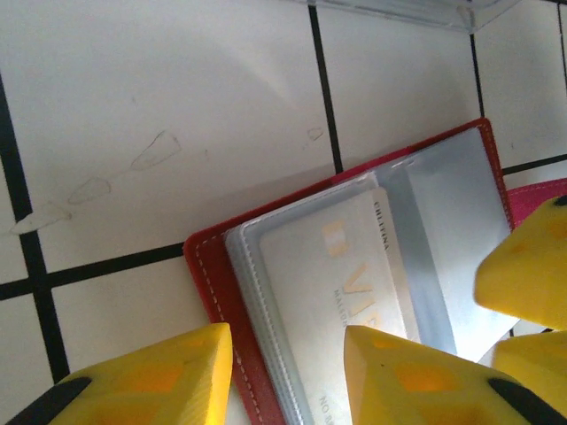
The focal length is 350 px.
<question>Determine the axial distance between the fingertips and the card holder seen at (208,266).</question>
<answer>1.7 cm</answer>
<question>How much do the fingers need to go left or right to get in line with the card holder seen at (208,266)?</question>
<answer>2.3 cm left</answer>
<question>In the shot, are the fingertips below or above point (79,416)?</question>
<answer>above</answer>
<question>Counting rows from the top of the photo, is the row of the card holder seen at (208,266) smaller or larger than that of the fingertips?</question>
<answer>smaller</answer>
